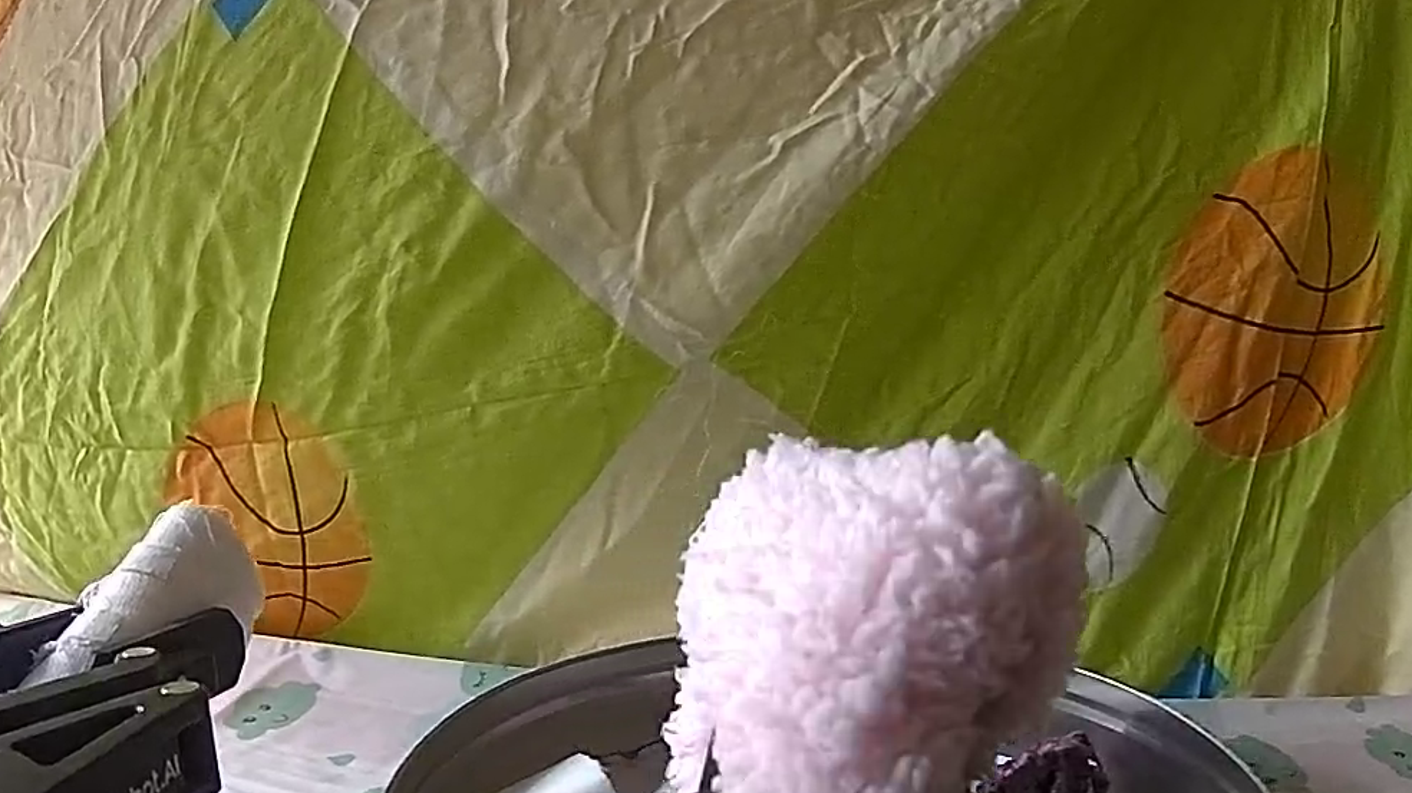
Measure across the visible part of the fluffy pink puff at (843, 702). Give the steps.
Real span ≈ 4.1 cm
Opposite edges: (679, 624), (982, 768)
Apparent span = √((982 - 679)² + (768 - 624)²) = 335 px
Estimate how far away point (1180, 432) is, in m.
0.421
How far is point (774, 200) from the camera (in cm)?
38.2
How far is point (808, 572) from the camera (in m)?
0.098
